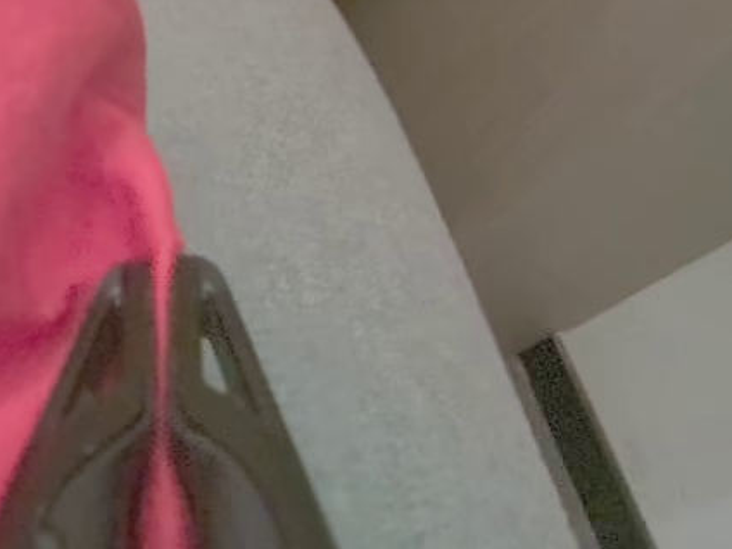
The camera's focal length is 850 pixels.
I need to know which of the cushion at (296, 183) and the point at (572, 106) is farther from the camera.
The point at (572, 106).
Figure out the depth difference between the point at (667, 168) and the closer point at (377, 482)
Approx. 0.305 metres.
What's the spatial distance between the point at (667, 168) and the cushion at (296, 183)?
Approx. 0.316 metres.
